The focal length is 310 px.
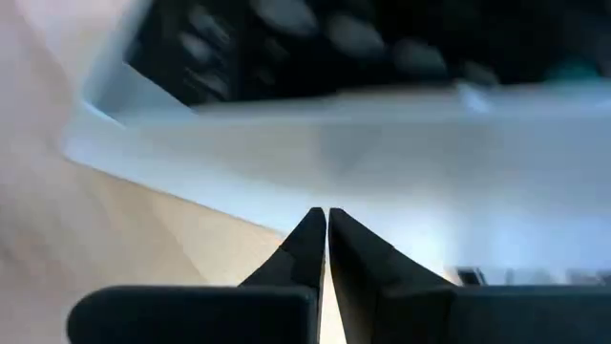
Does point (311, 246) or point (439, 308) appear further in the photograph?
point (311, 246)

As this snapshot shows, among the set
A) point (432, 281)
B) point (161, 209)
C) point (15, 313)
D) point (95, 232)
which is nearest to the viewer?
point (432, 281)

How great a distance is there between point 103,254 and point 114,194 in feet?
0.090

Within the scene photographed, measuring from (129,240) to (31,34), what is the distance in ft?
0.331

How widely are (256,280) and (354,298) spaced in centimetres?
2.5

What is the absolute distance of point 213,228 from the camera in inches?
6.87

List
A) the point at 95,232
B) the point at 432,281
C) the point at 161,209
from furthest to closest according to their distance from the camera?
the point at 161,209 > the point at 95,232 > the point at 432,281

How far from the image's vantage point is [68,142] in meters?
0.137

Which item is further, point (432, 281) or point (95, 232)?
point (95, 232)

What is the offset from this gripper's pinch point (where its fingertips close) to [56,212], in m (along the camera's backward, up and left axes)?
(-0.020, 0.001, 0.115)

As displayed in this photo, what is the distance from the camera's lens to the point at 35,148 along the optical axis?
0.129 meters

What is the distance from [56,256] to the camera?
0.126 metres

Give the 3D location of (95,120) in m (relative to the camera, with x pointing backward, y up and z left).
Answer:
(-0.146, 0.024, 0.099)

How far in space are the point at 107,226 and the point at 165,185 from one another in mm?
33

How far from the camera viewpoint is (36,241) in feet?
0.402

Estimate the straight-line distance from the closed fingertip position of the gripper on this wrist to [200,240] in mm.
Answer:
91

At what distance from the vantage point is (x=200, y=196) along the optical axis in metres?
0.172

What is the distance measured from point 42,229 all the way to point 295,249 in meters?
0.116

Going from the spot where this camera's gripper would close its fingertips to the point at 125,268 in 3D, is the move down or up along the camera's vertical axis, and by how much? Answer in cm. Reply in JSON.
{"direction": "down", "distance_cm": 2.6}

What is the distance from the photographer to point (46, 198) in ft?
0.418

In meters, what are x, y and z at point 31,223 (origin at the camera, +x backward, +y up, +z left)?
(-0.123, -0.020, 0.109)

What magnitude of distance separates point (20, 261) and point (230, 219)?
0.304 ft

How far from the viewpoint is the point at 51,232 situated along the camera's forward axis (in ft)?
0.414

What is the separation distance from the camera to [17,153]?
0.408 feet

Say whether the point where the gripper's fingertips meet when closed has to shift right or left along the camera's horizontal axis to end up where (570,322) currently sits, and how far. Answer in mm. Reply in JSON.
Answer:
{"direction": "right", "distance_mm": 20}

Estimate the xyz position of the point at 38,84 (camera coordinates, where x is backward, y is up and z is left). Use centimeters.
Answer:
(-13.4, 3.8, 11.6)

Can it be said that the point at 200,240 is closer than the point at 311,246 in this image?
No
